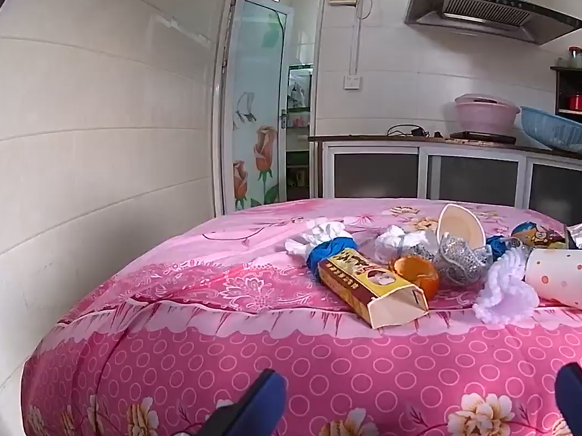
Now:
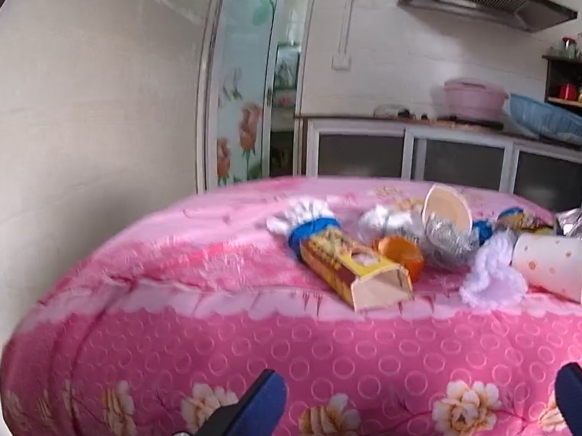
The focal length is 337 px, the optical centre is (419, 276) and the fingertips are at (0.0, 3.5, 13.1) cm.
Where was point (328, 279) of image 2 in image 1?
[346, 299]
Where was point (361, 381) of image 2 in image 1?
[378, 396]
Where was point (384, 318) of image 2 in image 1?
[400, 335]
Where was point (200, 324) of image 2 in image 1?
[222, 343]
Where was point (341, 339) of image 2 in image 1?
[359, 356]
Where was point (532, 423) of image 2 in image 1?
[546, 434]
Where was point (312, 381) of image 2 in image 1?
[332, 397]
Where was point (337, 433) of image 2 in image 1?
out of view
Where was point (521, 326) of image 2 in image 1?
[534, 339]
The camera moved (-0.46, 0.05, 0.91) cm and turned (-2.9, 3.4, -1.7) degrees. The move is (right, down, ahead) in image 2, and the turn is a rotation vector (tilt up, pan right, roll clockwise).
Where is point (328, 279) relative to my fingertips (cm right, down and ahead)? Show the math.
In image 1: (346, 299)
Lens distortion: small
With the camera's turn undone = (346, 299) rotated by (2.9, -3.4, 1.7) degrees = (325, 280)
Parallax in x = 325 - 328 = -3 px, too small to triangulate
Estimated depth: about 28.4 cm
Right of the camera: about -7.9 cm
Down from the camera: about 0.2 cm
Offset = (right, down, depth) - fingertips = (-7.9, 0.2, 28.4) - (0.0, 3.5, 13.1) = (-7.9, -3.3, 15.3) cm
Between the fingers? no
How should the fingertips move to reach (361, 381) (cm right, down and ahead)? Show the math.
In image 1: (378, 396)
Lens distortion: small
With the camera's turn undone = (378, 396) rotated by (2.9, -3.4, 1.7) degrees = (355, 377)
Parallax in x = 355 - 361 = -6 px, too small to triangulate
Estimated depth: about 19.7 cm
Right of the camera: about -3.6 cm
Down from the camera: about 6.4 cm
Offset = (right, down, depth) - fingertips = (-3.6, 6.4, 19.7) - (0.0, 3.5, 13.1) = (-3.6, 2.9, 6.6) cm
Between the fingers? no
